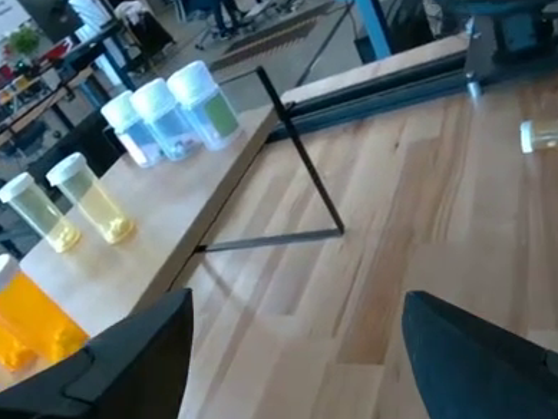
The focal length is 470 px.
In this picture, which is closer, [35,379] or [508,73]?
[35,379]

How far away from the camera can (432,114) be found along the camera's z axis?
1.844ft

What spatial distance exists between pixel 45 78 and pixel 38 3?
668mm

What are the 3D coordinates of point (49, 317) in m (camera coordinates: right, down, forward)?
(-0.112, 0.053, 0.219)

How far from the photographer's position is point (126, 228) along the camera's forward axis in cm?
32.5

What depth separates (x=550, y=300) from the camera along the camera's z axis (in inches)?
11.88

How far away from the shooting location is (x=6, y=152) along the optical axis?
343.5 cm

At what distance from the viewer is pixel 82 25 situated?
4135 millimetres

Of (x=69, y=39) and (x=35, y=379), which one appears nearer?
(x=35, y=379)

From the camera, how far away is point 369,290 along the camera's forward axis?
0.384 m

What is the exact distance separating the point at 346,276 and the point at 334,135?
0.282m

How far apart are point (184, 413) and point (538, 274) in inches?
11.37

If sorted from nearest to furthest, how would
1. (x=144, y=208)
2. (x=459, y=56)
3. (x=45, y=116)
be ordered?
(x=144, y=208), (x=459, y=56), (x=45, y=116)

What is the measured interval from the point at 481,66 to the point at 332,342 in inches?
14.76

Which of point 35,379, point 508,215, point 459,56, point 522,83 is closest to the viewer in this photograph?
point 35,379

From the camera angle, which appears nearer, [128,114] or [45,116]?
[128,114]

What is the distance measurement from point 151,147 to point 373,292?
0.228 metres

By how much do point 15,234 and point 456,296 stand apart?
3.804 m

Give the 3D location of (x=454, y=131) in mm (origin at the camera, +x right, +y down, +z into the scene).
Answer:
(189, -84, 512)

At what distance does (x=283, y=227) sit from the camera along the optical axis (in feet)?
1.712

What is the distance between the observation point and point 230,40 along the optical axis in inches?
210.29

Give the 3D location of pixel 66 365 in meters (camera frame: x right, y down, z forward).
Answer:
(-0.031, 0.023, 0.066)

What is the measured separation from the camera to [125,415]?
0.205 feet
